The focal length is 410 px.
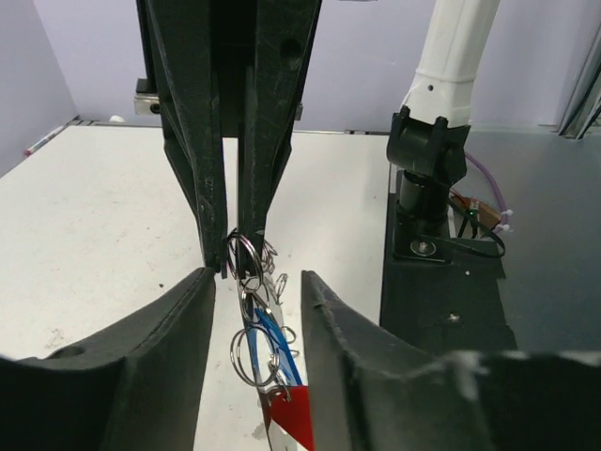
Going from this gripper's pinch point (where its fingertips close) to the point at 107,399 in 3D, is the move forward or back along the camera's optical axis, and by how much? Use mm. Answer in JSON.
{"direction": "back", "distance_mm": 89}

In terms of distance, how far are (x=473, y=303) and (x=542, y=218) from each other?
0.200 m

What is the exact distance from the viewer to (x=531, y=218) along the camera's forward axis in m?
0.569

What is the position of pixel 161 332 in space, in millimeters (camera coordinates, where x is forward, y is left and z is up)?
(88, 31, -24)

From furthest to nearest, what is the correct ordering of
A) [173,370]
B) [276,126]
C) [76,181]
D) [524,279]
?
[76,181], [524,279], [276,126], [173,370]

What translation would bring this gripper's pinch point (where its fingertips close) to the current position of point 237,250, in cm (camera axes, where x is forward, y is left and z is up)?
(0.1, 0.7, 1.0)

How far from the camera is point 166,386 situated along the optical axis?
3.68 inches

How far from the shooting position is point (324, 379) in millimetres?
104

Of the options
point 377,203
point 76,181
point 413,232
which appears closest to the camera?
point 413,232

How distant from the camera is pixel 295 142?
762 mm

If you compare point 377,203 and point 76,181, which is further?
point 76,181

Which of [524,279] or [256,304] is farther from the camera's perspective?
[524,279]

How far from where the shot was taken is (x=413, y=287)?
47.9cm

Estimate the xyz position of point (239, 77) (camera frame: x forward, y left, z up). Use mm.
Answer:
(155, 24, 57)

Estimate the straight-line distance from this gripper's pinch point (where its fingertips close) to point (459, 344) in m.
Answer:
0.336

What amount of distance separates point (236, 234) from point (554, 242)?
51.3cm

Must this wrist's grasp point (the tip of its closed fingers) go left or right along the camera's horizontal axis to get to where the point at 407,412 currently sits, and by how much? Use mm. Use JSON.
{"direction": "right", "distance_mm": 29}

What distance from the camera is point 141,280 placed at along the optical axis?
0.504 meters

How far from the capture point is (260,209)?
0.489 ft

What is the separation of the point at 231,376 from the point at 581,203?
1.745 ft

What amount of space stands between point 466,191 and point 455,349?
289 millimetres

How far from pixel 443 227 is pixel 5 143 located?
2.719ft

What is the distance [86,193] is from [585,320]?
716 mm

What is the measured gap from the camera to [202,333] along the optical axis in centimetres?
13.8

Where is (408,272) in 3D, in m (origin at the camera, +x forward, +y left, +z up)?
(0.495, -0.128, -0.057)

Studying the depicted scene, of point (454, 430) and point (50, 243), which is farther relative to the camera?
point (50, 243)

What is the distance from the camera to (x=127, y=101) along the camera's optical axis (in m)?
0.904
